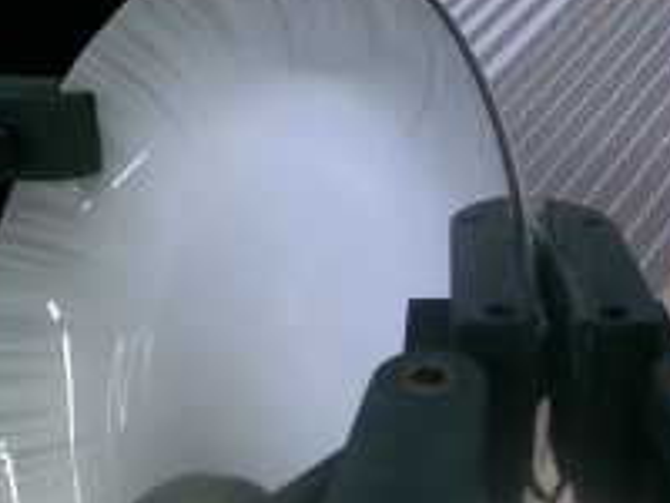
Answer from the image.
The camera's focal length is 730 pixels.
Question: in the picture how much farther away the surface at <360, 239> is than the surface at <453, 316>
Answer in mm.
Answer: From the camera, the surface at <360, 239> is more distant than the surface at <453, 316> by 87 millimeters.

Question: Which would the camera see as farther away: the surface at <61, 313> or the surface at <574, 437>?
Answer: Of the surface at <61, 313> and the surface at <574, 437>, the camera is farther from the surface at <61, 313>.

Question: If I'm looking through this camera, how far away is the surface at <346, 62> in mm?
Answer: Measured from the camera, the surface at <346, 62> is 163 millimeters away.

Question: Estimate the distance from the camera to the surface at <78, 199>. Answer in mm.
Answer: The distance between the camera and the surface at <78, 199> comes out to 210 millimeters.

